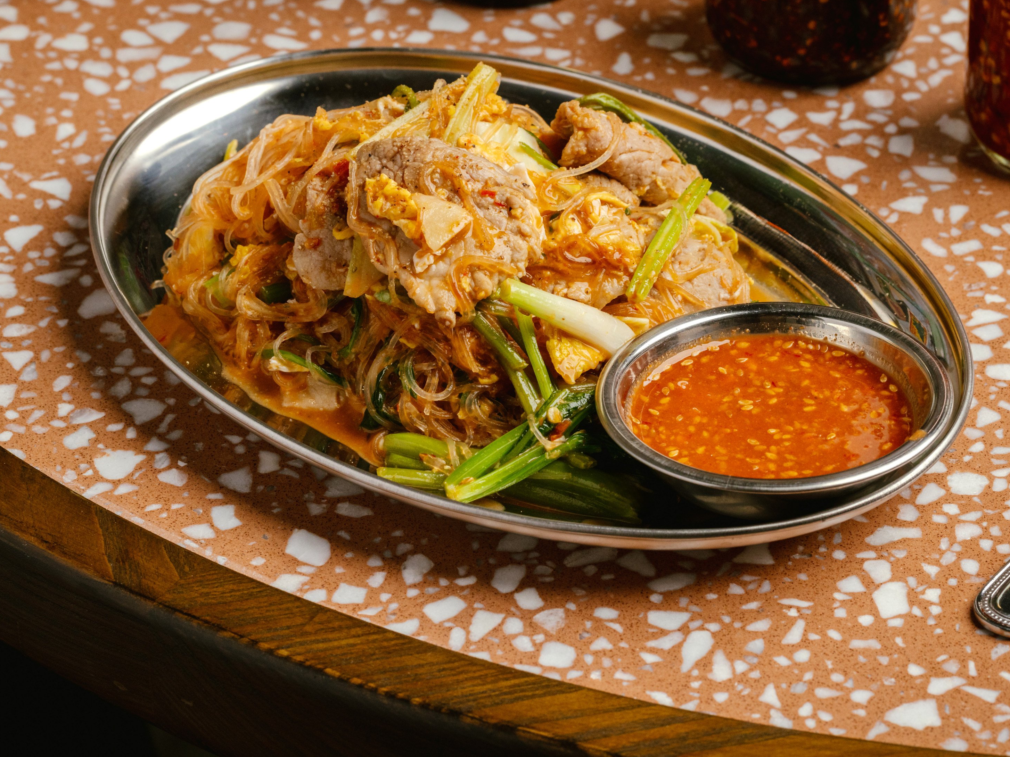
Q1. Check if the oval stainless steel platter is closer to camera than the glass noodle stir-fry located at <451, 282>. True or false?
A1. false

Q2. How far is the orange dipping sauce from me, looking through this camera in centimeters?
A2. 52.6

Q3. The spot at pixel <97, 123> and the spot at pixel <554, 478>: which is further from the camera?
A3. spot at pixel <97, 123>

